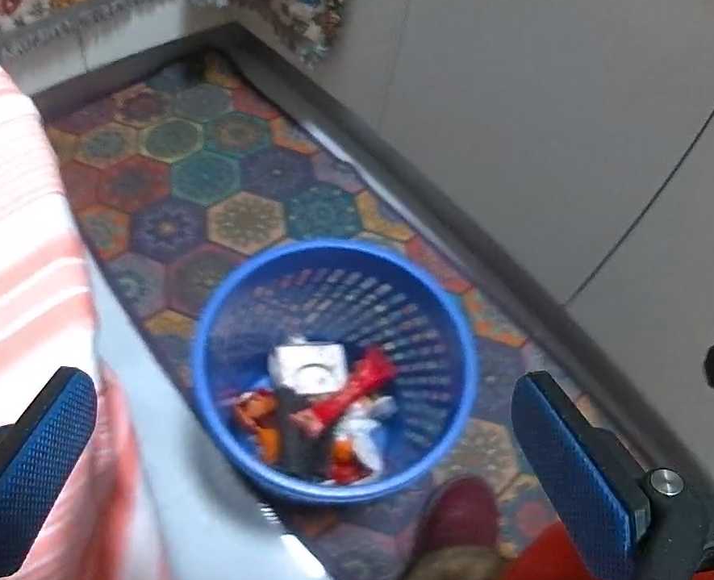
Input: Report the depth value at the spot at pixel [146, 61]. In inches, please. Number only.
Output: 36.4
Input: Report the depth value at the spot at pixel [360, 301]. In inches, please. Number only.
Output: 22.6
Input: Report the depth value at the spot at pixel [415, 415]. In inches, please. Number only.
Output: 21.9
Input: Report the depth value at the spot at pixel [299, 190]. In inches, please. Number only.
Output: 34.4
